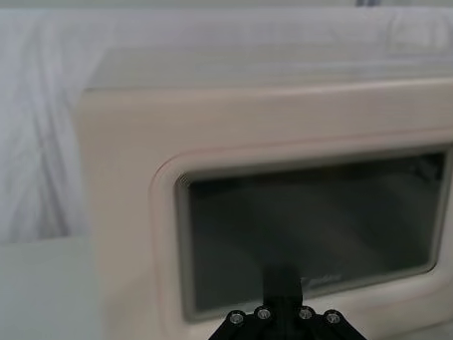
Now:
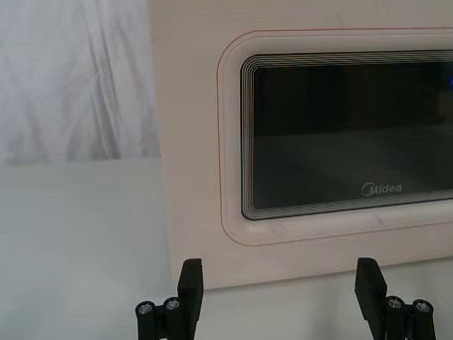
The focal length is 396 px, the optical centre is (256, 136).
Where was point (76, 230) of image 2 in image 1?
[14, 329]
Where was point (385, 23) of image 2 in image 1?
[312, 134]
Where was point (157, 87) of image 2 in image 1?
[91, 209]
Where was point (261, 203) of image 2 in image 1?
[203, 305]
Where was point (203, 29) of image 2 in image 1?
[135, 153]
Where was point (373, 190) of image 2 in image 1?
[313, 282]
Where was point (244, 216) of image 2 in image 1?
[185, 320]
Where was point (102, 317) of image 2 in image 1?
out of view
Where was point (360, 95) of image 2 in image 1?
[294, 197]
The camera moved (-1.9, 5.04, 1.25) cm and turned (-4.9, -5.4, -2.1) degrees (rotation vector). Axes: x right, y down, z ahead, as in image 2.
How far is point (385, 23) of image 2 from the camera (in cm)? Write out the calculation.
In image 1: (312, 134)
Lens distortion: small
Corrected for the turn = (312, 134) rotated by (4.9, 5.4, 2.1) degrees = (352, 102)
Shift in y = 102 - 23 = 79 px
Pixels from centre = 102 - 136 = -34 px
Depth = (focal length · move down - pixels from centre · move ahead) / shift = (396 · 5.04 - (-34) · 1.25) / 79 = (1995.84 - (-42.5)) / 79 = 2038.34 / 79 = 25.8 cm
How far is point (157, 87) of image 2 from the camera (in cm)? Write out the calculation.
In image 1: (91, 209)
Lens distortion: small
Corrected for the turn = (91, 209) rotated by (4.9, 5.4, 2.1) degrees = (133, 167)
Shift in y = 167 - 87 = 80 px
Pixels from centre = 167 - 136 = 31 px
Depth = (focal length · move down - pixels from centre · move ahead) / shift = (396 · 5.04 - 31 · 1.25) / 80 = (1995.84 - 38.75) / 80 = 1957.09 / 80 = 24.5 cm
